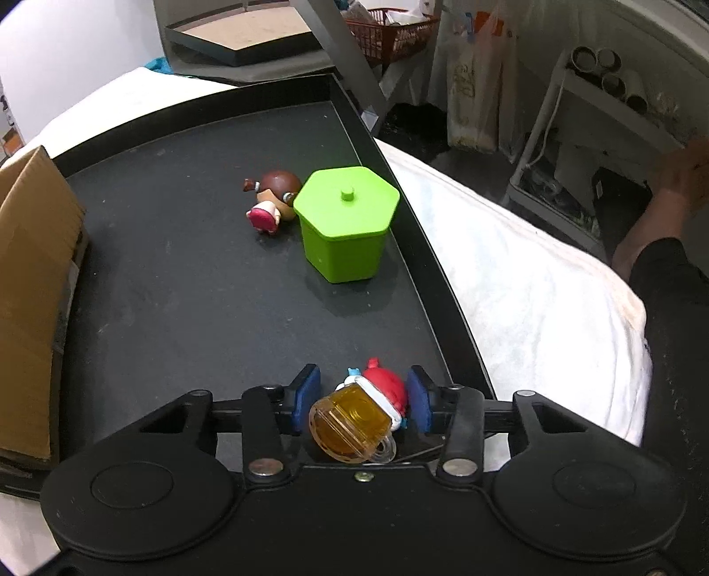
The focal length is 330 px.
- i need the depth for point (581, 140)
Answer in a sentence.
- From the lens, point (581, 140) is about 20.7 in away.
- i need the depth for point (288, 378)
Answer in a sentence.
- From the lens, point (288, 378) is about 6.3 in away.
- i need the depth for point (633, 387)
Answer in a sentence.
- From the lens, point (633, 387) is about 6.3 in away.
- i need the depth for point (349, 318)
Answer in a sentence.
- From the lens, point (349, 318) is about 7.2 in away.
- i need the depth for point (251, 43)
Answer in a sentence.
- From the lens, point (251, 43) is about 19.7 in away.
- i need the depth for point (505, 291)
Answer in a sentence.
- From the lens, point (505, 291) is about 7.5 in away.
